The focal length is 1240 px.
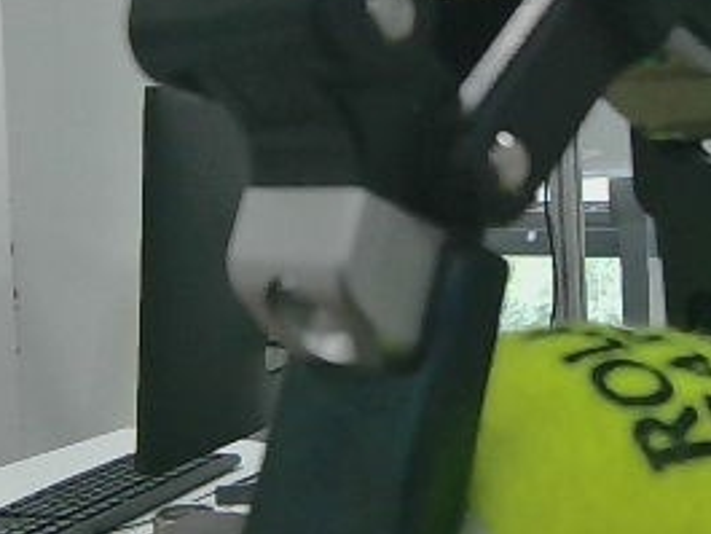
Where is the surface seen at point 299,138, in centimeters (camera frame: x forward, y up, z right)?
(11.1, 1.2, -0.5)

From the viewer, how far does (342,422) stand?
115mm

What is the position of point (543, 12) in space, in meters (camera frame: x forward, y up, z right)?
(0.121, 0.025, 0.019)

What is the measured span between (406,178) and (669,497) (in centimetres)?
3.7

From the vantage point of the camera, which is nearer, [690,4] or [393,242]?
[393,242]

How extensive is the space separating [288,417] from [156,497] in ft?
4.364

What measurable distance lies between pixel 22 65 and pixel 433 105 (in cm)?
236.4

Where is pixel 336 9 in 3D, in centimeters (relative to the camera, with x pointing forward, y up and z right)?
(10.0, 2.1, -0.2)

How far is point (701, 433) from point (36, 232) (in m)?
2.378

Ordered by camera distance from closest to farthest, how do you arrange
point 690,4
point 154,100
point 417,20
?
point 417,20, point 690,4, point 154,100

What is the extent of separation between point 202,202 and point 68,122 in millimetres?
1478

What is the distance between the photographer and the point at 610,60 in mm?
127

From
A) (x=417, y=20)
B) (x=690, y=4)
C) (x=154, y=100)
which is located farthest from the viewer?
(x=154, y=100)

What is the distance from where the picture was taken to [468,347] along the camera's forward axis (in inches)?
4.45

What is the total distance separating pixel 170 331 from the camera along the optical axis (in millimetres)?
1042

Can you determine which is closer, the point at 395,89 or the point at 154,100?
the point at 395,89

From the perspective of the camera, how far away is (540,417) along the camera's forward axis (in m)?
0.115

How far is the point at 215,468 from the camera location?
1.491 m

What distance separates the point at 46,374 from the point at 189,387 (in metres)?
1.426

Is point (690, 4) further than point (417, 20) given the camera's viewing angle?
Yes

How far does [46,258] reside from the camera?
2.426m

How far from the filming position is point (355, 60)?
0.102 m

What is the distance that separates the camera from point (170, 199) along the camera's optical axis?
40.27 inches
